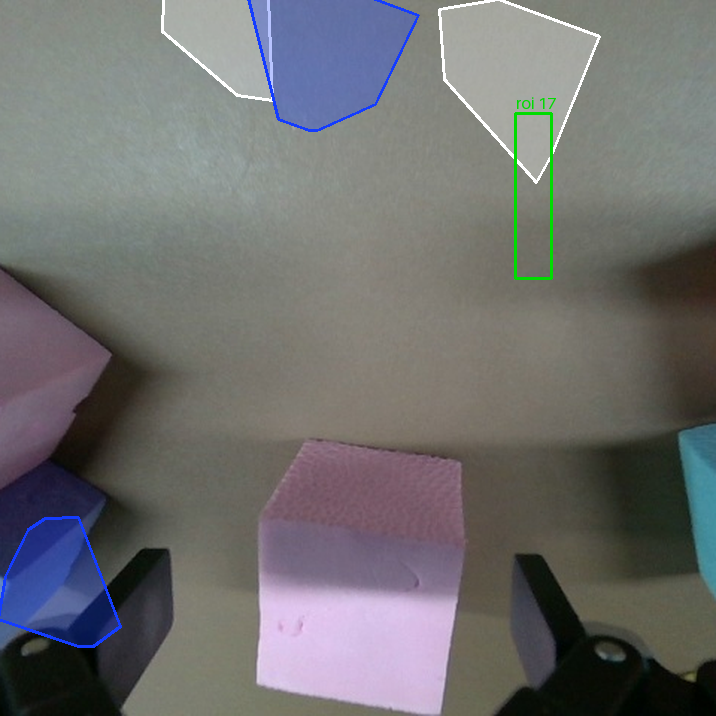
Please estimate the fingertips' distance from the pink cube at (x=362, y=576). 0.3 in
